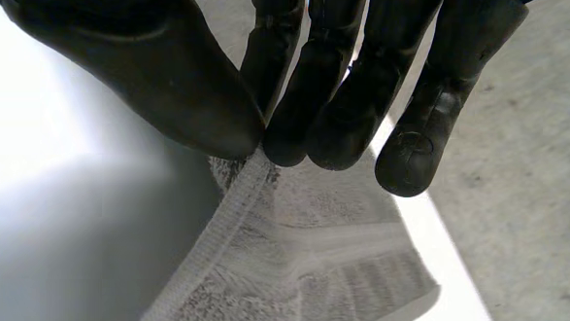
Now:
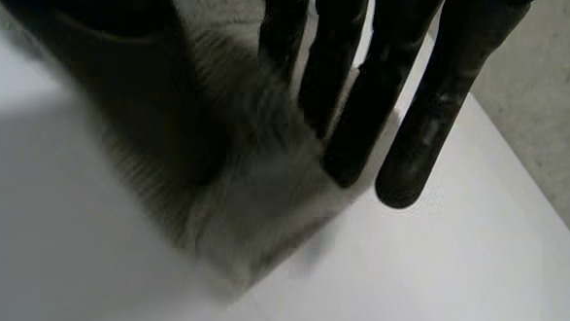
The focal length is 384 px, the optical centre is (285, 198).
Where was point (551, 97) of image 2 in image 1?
[545, 308]
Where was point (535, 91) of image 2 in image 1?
[532, 298]
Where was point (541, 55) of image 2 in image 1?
[540, 268]
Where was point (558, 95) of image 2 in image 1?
[553, 309]
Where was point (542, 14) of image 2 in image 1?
[543, 233]
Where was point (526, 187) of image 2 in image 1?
out of view
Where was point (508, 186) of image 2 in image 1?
out of view
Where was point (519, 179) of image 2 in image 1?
out of view
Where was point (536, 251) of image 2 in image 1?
out of view
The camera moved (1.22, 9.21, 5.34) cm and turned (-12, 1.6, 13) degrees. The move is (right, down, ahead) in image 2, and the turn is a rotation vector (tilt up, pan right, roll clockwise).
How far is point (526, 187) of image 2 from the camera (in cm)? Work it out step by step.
Same point in image 1: out of view, so can't triangulate
Estimated depth ≈ 51.7 cm
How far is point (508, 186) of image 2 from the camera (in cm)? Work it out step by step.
Same point in image 1: out of view, so can't triangulate
Estimated depth ≈ 46.1 cm
